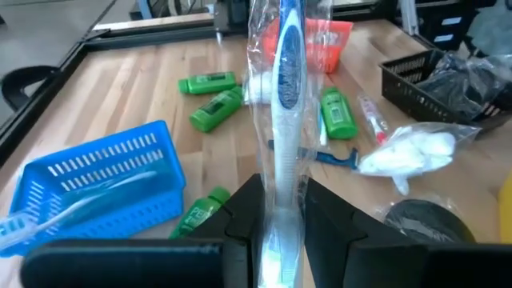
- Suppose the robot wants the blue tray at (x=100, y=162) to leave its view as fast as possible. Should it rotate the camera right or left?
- right
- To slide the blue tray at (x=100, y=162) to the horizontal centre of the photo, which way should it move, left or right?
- right
